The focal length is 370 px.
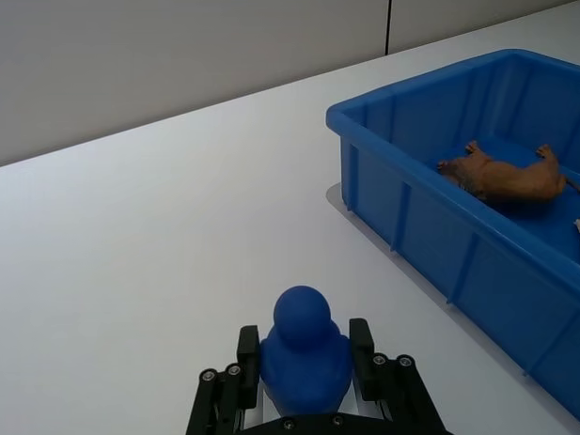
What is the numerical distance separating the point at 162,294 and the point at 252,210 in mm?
85

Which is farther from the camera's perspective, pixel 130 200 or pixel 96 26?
pixel 96 26

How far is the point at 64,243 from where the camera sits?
0.817ft

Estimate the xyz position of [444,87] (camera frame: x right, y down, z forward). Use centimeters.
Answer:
(10.4, -8.7, 24.5)

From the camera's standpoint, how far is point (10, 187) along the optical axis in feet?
0.974

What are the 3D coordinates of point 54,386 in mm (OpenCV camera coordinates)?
(-112, 80, 176)

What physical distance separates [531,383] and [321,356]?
0.097m

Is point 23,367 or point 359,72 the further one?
point 359,72

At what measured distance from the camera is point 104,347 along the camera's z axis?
190 mm

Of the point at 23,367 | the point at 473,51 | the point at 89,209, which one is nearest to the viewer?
the point at 23,367

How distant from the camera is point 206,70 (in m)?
0.386

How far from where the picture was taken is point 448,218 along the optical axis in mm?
166

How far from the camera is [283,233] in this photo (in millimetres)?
247

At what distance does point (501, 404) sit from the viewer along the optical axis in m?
0.159

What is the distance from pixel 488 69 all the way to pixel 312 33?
22.7 centimetres

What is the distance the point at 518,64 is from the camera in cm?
26.8

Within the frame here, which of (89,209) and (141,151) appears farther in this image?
(141,151)

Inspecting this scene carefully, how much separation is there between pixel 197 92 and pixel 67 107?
0.408 feet

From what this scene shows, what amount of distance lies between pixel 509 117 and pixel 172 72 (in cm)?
31.1

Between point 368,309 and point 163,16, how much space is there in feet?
1.044

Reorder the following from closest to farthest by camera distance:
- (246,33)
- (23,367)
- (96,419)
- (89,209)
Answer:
(96,419) < (23,367) < (89,209) < (246,33)

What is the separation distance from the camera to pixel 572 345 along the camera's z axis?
13.6 cm

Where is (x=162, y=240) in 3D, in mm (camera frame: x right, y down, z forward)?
(-85, 15, 248)
